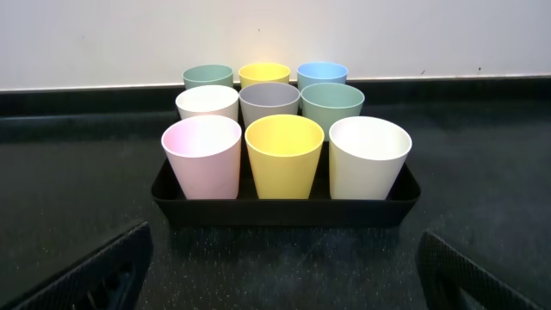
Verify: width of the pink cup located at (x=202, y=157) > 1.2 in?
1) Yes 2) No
1

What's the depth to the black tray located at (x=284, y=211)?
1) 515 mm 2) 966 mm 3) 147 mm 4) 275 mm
4

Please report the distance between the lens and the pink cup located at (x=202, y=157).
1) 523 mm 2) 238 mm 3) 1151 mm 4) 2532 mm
2

